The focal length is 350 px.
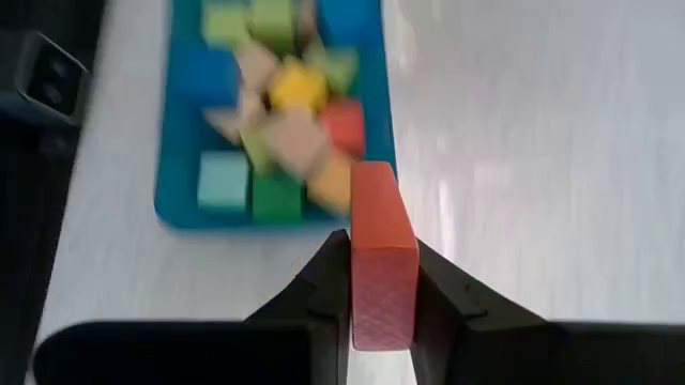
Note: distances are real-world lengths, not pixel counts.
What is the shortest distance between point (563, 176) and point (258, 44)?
24.6 cm

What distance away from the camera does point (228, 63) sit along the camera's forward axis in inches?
7.84

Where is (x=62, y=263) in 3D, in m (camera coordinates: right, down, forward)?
(-0.189, 0.048, 0.233)

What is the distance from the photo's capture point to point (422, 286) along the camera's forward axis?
0.077 m

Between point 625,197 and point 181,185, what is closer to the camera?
point 181,185

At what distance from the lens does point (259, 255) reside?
0.790 feet

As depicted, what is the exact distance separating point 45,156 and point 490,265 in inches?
12.81

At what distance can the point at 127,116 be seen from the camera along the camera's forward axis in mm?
256

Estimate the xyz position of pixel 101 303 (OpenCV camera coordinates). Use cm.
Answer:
(-16.0, 7.4, 23.0)

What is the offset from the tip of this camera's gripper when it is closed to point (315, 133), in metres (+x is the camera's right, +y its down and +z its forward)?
(-0.025, -0.051, 0.084)

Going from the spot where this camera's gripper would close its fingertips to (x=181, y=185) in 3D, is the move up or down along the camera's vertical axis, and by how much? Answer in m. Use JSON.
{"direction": "up", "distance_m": 0.022}

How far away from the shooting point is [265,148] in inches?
7.48

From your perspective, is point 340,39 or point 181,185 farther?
point 340,39

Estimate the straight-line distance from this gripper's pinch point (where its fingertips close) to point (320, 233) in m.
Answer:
0.139

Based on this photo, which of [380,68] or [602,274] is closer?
[380,68]

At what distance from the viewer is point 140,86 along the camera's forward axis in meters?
0.261

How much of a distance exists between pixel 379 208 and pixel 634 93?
1.007 feet

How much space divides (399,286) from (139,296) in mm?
221

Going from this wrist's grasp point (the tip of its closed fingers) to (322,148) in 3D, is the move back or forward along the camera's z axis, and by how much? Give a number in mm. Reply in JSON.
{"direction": "forward", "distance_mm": 85}

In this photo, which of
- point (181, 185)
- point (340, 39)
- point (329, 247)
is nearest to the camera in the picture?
point (329, 247)

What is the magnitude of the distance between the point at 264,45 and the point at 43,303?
0.752 ft

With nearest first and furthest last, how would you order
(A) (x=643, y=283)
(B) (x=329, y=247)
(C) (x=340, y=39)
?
(B) (x=329, y=247) < (C) (x=340, y=39) < (A) (x=643, y=283)

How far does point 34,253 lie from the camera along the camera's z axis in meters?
0.234

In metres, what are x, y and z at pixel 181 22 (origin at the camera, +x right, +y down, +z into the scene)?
(-0.098, -0.104, 0.211)

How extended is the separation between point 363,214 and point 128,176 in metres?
0.226

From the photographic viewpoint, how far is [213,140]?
0.227 m

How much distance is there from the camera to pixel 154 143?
253 millimetres
